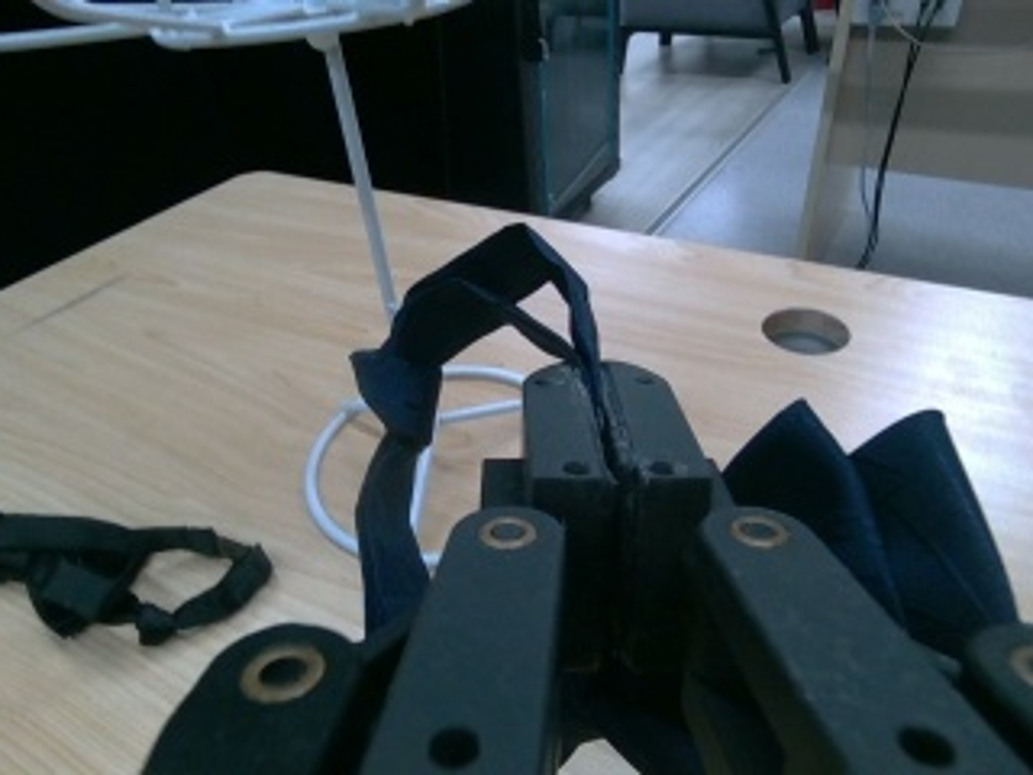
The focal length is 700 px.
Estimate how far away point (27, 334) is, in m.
0.471
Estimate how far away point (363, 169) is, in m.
0.263
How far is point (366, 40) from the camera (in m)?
1.350
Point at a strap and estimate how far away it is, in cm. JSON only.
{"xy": [11, 550], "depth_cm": 29.5}
